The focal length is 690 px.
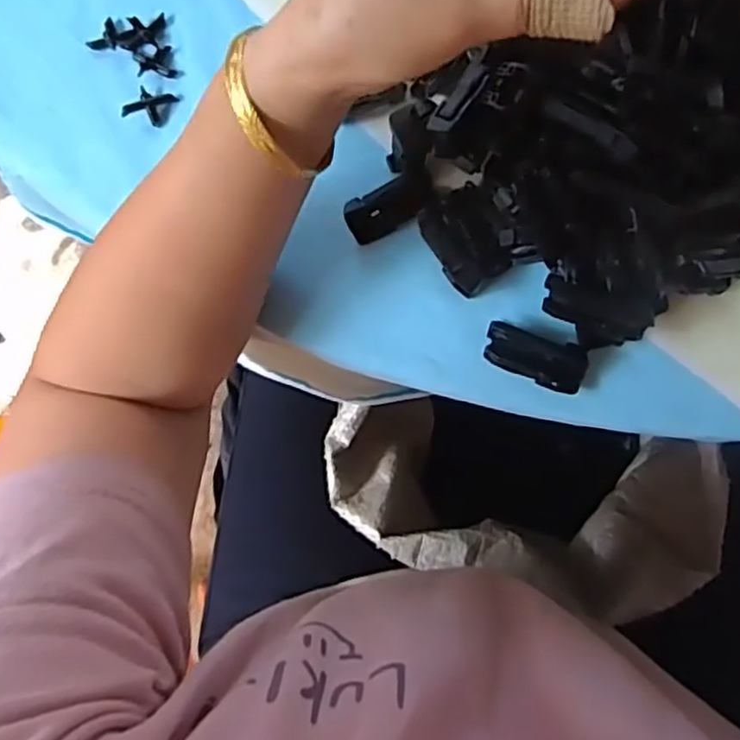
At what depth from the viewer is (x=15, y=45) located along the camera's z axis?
1.226 ft

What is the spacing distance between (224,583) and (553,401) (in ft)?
1.297

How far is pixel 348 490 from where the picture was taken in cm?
55.6

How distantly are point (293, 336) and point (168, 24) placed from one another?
7.22 inches

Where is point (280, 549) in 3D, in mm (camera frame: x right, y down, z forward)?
(-69, 139, 620)

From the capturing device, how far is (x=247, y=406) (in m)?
0.671

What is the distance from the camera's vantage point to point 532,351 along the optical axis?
0.313 meters

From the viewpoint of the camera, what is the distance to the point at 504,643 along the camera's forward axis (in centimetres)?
32.7

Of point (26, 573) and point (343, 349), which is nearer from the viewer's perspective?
point (26, 573)

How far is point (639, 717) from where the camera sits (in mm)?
269

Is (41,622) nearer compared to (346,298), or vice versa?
(41,622)

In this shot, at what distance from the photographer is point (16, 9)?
373 millimetres

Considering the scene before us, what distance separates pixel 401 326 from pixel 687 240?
13.9 cm

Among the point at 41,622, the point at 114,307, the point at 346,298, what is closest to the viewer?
the point at 41,622

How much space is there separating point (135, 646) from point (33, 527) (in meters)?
0.056

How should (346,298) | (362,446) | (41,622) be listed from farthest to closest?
(362,446)
(346,298)
(41,622)

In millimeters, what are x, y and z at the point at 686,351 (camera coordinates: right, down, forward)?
(152, -10, 318)

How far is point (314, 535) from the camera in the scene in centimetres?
61.3

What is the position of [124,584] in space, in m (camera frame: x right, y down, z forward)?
(-0.079, 0.067, 0.257)

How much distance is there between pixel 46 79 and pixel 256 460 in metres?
0.374

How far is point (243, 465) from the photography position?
658 millimetres

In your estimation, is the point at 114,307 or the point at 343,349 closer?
the point at 114,307

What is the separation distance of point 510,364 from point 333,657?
137mm
